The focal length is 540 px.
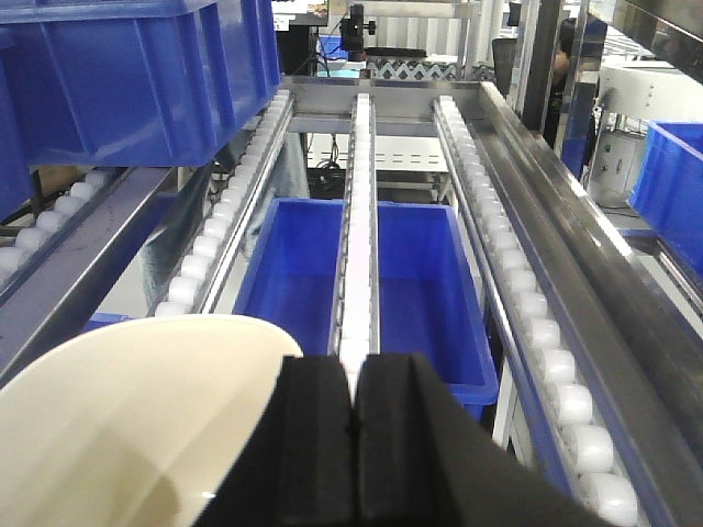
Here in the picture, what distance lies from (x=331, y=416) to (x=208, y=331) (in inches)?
8.12

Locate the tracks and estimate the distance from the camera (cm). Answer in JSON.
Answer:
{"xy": [357, 219], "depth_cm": 56.8}

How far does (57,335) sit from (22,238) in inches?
5.63

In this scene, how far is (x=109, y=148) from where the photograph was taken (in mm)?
576

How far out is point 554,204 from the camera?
2.002ft

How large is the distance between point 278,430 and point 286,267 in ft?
3.35

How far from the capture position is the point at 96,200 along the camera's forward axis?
0.58 metres

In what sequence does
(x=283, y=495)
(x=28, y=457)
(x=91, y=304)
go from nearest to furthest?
(x=283, y=495)
(x=28, y=457)
(x=91, y=304)

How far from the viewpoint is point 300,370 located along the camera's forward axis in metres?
0.10

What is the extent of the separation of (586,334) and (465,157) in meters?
0.41

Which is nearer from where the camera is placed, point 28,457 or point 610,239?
point 28,457

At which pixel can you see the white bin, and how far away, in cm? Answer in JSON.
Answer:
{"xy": [132, 417], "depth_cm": 29.2}

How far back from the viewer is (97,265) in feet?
1.57

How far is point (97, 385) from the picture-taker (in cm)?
26.5

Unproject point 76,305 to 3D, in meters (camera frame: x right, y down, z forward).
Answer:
(-0.219, 0.048, 0.438)

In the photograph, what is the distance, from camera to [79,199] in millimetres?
573

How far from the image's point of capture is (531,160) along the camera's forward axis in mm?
714

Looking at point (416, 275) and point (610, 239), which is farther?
point (416, 275)

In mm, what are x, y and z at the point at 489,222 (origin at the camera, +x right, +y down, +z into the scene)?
(150, -25, 593)
